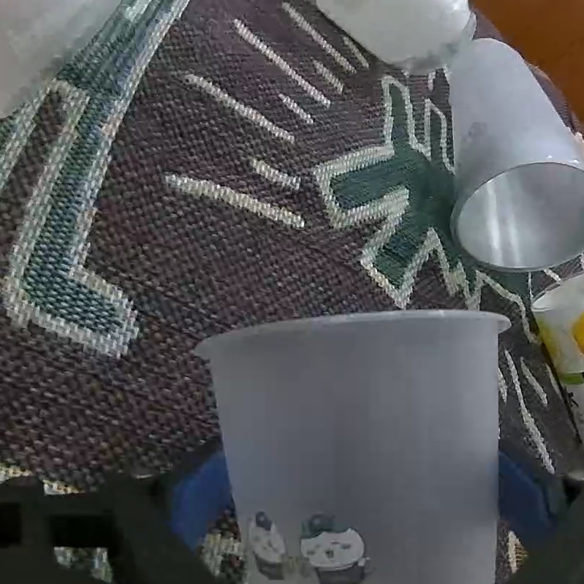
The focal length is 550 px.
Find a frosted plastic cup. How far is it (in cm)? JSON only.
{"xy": [359, 426], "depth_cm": 10.1}
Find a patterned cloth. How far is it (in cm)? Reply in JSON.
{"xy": [2, 294], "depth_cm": 12.0}
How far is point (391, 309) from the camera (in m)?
0.229
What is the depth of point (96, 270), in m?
0.144
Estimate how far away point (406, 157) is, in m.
0.273
